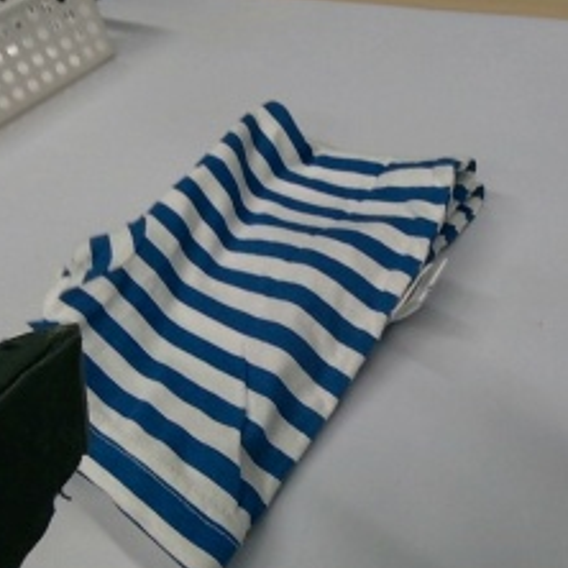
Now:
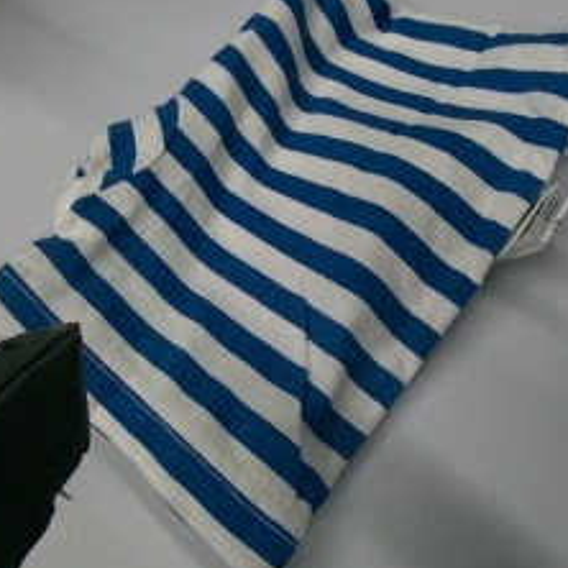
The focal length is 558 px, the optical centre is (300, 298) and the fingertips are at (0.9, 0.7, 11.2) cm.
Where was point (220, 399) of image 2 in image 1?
[175, 435]
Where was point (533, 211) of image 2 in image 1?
[415, 282]
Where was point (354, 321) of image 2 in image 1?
[283, 370]
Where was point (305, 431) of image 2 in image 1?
[244, 455]
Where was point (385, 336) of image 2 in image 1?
[307, 382]
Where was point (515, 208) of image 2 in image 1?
[401, 281]
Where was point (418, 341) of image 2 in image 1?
[333, 384]
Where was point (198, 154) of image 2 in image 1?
[161, 256]
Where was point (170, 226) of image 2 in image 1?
[138, 310]
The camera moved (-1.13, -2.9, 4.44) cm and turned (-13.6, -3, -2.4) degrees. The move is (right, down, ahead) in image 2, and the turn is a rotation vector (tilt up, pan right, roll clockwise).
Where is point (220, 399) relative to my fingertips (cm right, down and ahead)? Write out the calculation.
Match in image 1: (175, 435)
Lens distortion: small
With the camera's turn undone = (175, 435) rotated by (13.6, 3, 2.4) degrees = (206, 295)
Shift in y = 295 − 399 = -104 px
Pixels from centre = 295 − 298 = -3 px
Depth = (focal length × move down − pixels from centre × move ahead) ÷ shift = (558 × (-2.9) − (-3) × 4.44) ÷ (-104) = (-1618.2 − (-13.32)) ÷ (-104) = -1604.88 ÷ (-104) = 15.4 cm
Right of the camera = (x − centre x) × depth ÷ focal length = (220 − 300) × 15.4 ÷ 558 = -2.2 cm
Down from the camera = (y − centre y) × depth ÷ focal length = (399 − 298) × 15.4 ÷ 558 = 2.8 cm
Offset = (right, down, depth) − fingertips = (-2.2, 2.8, 15.4) − (0.9, 0.7, 11.2) = (-3.1, 2.1, 4.2) cm
Is that point where the fingertips would close? no
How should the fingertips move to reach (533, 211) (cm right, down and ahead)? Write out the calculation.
Match in image 1: (415, 282)
Lens distortion: small
With the camera's turn undone = (415, 282) rotated by (13.6, 3, 2.4) degrees = (454, 151)
Shift in x = 454 − 533 = -79 px
Pixels from centre = 454 − 300 = 154 px
Depth = (focal length × move right − pixels from centre × move ahead) ÷ shift = (558 × (-1.13) − 154 × 4.44) ÷ (-79) = (-630.54 − 683.76) ÷ (-79) = -1314.3 ÷ (-79) = 16.6 cm
Right of the camera = (x − centre x) × depth ÷ focal length = (533 − 300) × 16.6 ÷ 558 = 6.9 cm
Down from the camera = (y − centre y) × depth ÷ focal length = (211 − 298) × 16.6 ÷ 558 = -2.6 cm
Offset = (right, down, depth) − fingertips = (6.9, -2.6, 16.6) − (0.9, 0.7, 11.2) = (6.0, -3.3, 5.4) cm
Is that point where the fingertips would close? no
